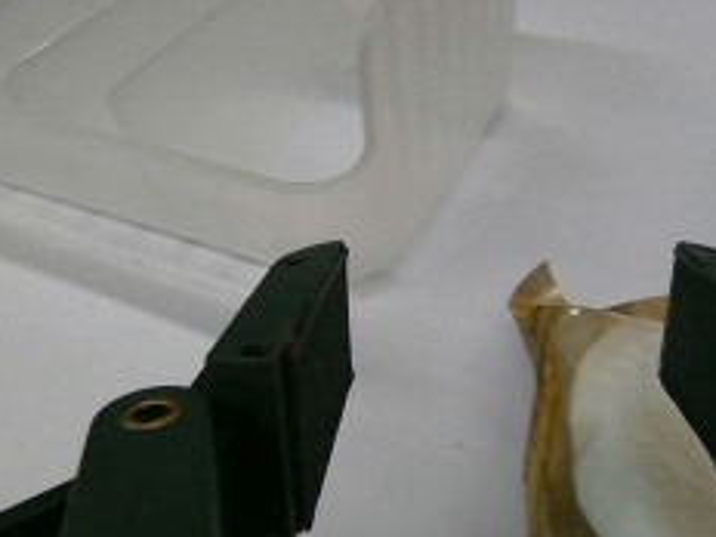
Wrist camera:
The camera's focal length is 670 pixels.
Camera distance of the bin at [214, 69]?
0.248 m.

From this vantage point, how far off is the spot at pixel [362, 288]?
0.226 m.

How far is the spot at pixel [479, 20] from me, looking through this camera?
0.219 m.

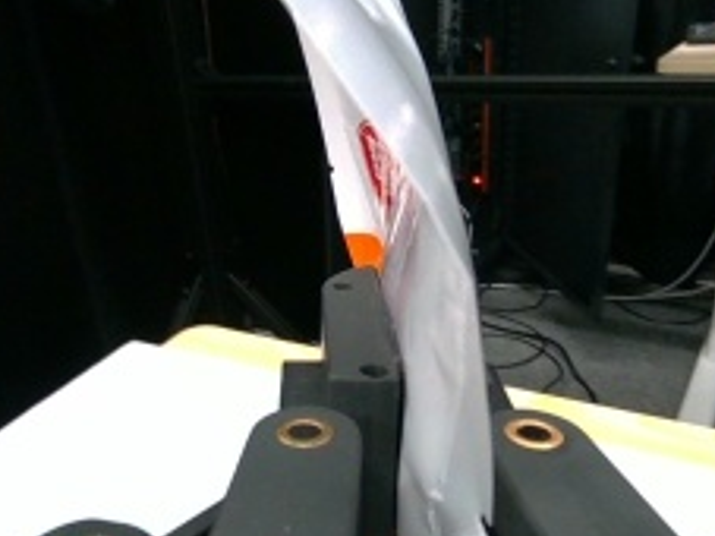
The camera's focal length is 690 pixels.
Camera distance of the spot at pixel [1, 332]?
1.168 m.

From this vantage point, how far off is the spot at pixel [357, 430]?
0.074 m.

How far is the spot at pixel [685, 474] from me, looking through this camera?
0.395 m.

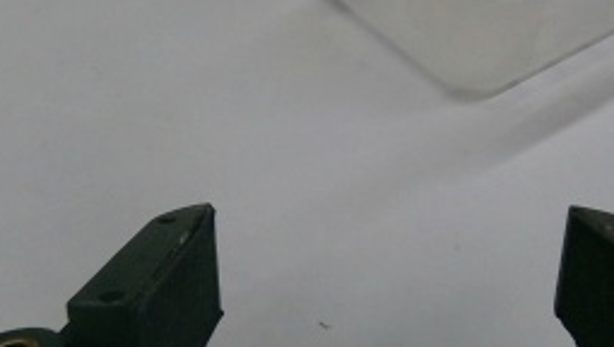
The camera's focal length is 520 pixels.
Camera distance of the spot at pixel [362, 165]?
0.209 m.

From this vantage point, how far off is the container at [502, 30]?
0.203 m.

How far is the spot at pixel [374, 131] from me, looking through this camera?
0.221 m.

